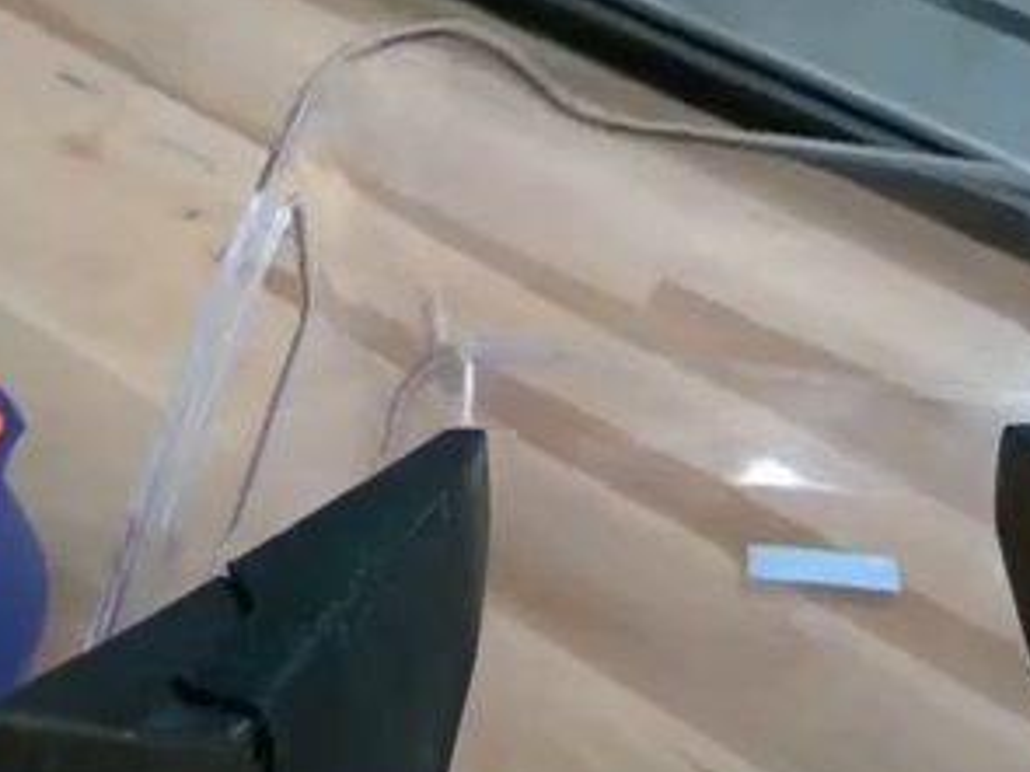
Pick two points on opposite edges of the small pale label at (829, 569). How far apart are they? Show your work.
True span ≈ 4.0 cm
Endpoints: (744, 562), (897, 575)
Span in pixels = √((897 − 744)² + (575 − 562)²) = 154 px
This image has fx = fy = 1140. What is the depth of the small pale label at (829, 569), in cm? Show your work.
Distance = focal length × true span ÷ span in pixels = 1140 × 4.0 ÷ 154 = 29.6 cm
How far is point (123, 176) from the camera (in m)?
0.35
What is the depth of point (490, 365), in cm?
32.4
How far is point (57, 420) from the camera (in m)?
0.30
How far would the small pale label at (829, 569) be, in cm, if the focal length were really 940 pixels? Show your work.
Distance = focal length × true span ÷ span in pixels = 940 × 4.0 ÷ 154 = 24.4 cm
